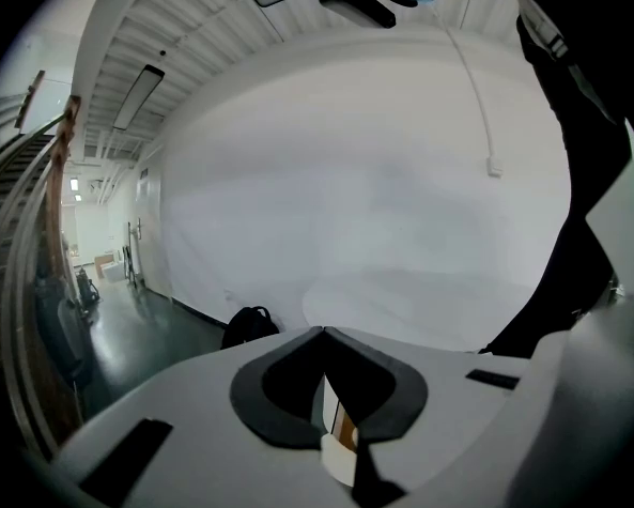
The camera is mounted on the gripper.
Estimate the true distance between point [402, 118] and the black backpack near [250, 322].
approximately 131.3 cm

Estimate the true distance between point [310, 169] and point [321, 250].
approximately 40.7 cm

Estimate the true distance between point [215, 149] and point [435, 237].
approximately 145.0 cm

Estimate the true distance between point [277, 303] and point [404, 136].
approximately 113.0 cm

Distance to the black backpack near [250, 322] exceeds distance to point [402, 118] by how much?
approximately 36.0 cm

Looking at this photo, what's the depth of point [321, 250]?
approximately 80.6 cm

